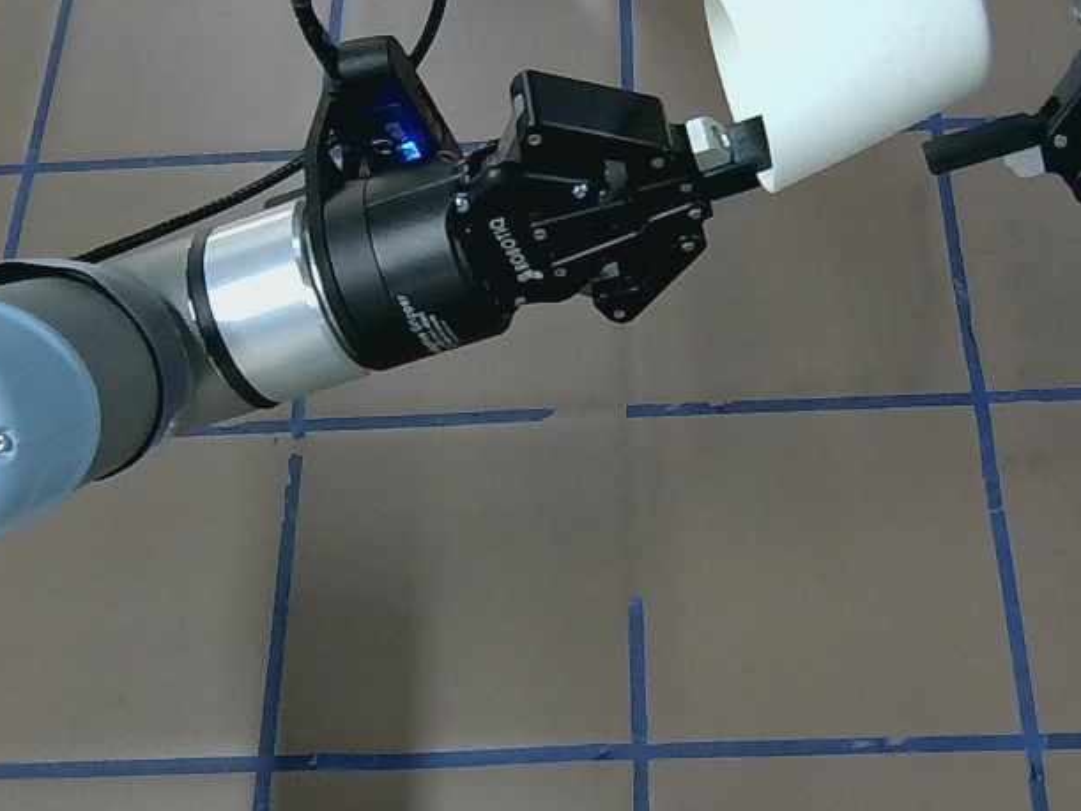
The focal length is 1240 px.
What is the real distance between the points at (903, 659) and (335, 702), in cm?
37.1
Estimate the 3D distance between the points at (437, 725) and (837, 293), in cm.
42.0
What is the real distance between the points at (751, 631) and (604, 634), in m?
0.097
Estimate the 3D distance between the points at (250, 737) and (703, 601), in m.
0.309
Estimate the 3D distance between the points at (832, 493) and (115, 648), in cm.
49.6
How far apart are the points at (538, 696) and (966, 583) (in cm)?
29.3
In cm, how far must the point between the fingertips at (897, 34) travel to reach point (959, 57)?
2.6
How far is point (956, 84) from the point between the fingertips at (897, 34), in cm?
2.9
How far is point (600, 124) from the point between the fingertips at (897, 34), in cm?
10.8
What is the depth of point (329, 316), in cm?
46.7
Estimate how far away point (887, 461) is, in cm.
86.2
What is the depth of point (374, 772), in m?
0.789
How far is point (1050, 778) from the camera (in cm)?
76.8
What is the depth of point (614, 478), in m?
0.863
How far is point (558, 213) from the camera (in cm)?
45.9
